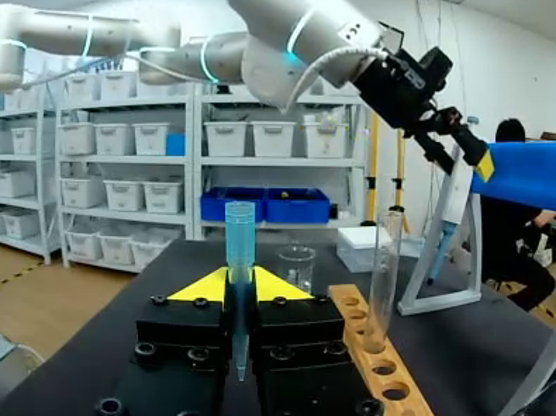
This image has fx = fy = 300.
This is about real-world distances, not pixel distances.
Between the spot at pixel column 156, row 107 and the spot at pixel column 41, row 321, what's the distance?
About 1811 millimeters.
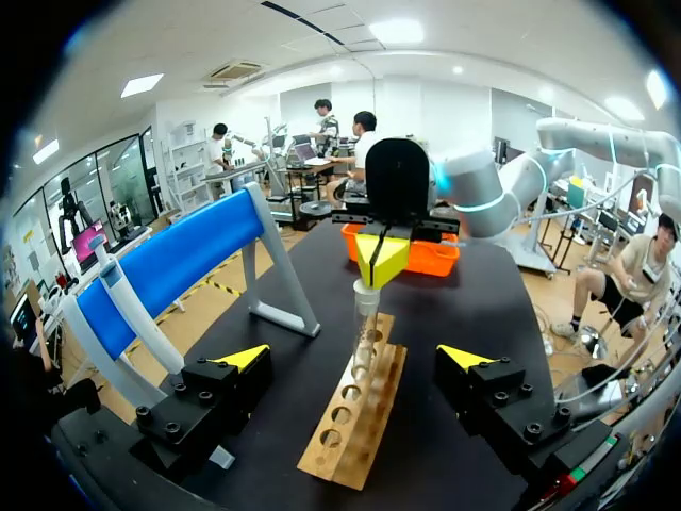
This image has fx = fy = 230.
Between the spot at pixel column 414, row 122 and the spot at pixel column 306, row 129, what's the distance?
About 2768 millimeters.
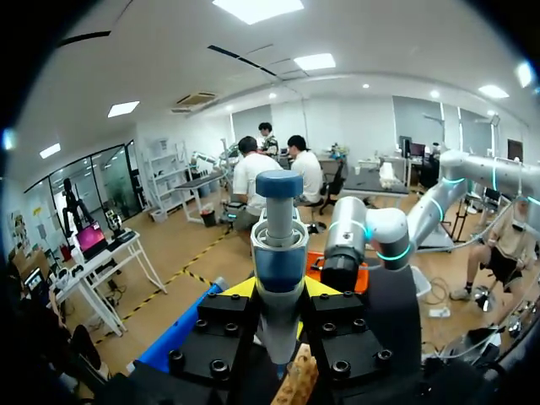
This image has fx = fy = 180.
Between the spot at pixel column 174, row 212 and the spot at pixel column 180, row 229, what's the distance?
About 1240 millimeters.
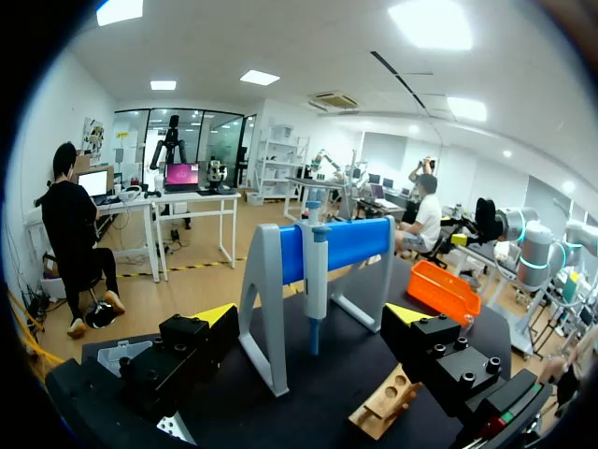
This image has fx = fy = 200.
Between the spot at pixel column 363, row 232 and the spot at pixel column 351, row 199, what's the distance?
About 2594 millimeters.
